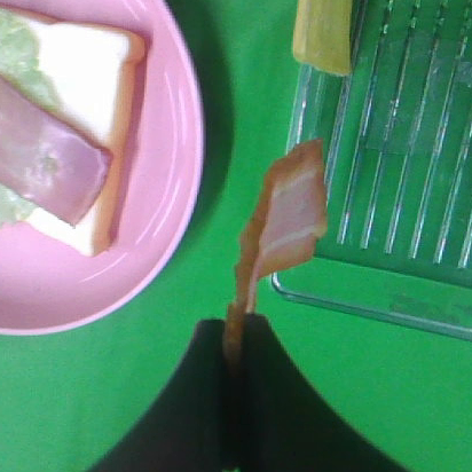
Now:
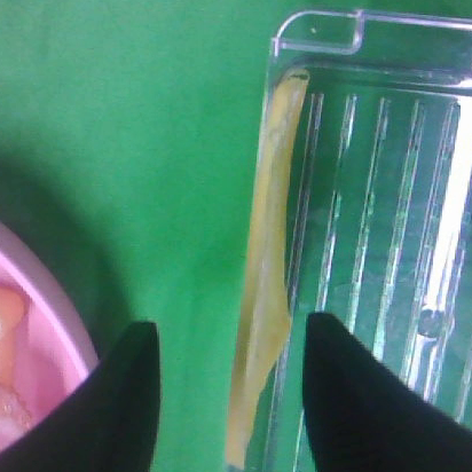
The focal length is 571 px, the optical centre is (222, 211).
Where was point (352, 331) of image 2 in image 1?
[401, 83]
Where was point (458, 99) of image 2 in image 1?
out of view
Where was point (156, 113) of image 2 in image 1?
out of view
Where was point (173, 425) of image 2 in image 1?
[249, 165]
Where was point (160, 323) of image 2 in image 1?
[246, 75]
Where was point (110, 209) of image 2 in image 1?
out of view
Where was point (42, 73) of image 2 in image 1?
out of view
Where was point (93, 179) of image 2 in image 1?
out of view
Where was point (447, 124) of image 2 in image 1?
out of view
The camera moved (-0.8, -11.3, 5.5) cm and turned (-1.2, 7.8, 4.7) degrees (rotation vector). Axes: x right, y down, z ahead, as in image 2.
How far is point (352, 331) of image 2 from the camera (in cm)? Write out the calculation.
Same point in image 1: (401, 83)
Lens distortion: small
With the camera's turn undone = (401, 83) rotated by (1.2, -7.8, -4.7) degrees = (308, 64)
Shift in y = 64 - 331 = -267 px
Pixels from centre = 64 - 211 = -147 px
Depth = (focal length · move down - pixels from centre · move ahead) / shift = (571 · (-11.3) - (-147) · 5.5) / (-267) = (-6452.3 - (-808.5)) / (-267) = -5643.8 / (-267) = 21.1 cm
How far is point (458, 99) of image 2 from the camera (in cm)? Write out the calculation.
Same point in image 1: out of view, so can't triangulate
Estimated depth ≈ 18.9 cm
